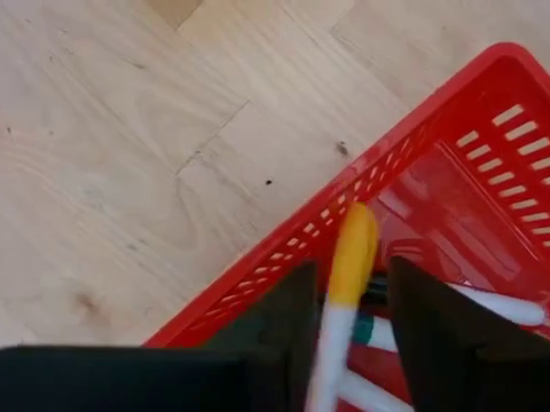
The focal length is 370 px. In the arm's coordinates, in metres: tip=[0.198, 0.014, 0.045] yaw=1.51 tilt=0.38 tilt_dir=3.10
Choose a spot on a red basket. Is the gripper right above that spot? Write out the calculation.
Red basket: at (508, 198)
Spot straight below the gripper: (337, 250)
Error right in the image: about 0.076 m
Error up in the image: about 0.024 m
Image right, in the arm's axes = (cos(yaw), sin(yaw)) = (cos(1.51), sin(1.51)) = (0.061, 0.998)
Image up, in the arm's axes = (-sin(yaw), cos(yaw)) = (-0.998, 0.061)
Move = error right * image right + error up * image up = 0.076 * (0.061, 0.998) + 0.024 * (-0.998, 0.061) = (-0.019, 0.077) m
New position = tip + move = (0.198, 0.014) + (-0.019, 0.077) = (0.179, 0.091) m
Length of the move = sqrt((-0.019)^2 + 0.077^2) = 0.079 m
Lined up (within 0.02 m)? 0.079 >= 0.02, so no
